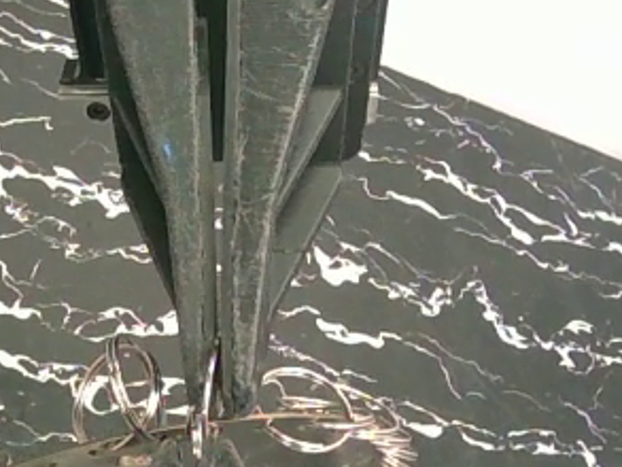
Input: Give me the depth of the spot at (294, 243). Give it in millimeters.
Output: 189 millimeters
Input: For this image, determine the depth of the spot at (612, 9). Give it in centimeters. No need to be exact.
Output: 78 centimeters
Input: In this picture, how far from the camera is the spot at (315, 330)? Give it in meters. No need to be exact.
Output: 0.58 meters
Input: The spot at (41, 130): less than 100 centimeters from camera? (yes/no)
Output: yes
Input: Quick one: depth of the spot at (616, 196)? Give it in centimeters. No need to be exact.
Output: 82 centimeters
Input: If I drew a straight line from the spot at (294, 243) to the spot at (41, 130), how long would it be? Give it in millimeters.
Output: 425 millimeters
